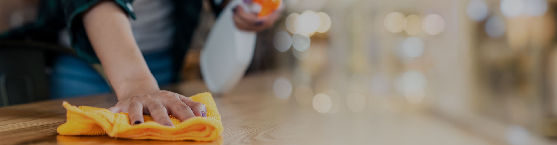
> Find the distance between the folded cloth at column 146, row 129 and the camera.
52.0 cm
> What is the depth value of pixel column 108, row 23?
72.8 cm
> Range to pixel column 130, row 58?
70.2 cm
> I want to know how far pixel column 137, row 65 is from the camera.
69.8 cm
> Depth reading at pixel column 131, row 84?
66.9 cm
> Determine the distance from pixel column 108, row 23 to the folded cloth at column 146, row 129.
30.3 cm
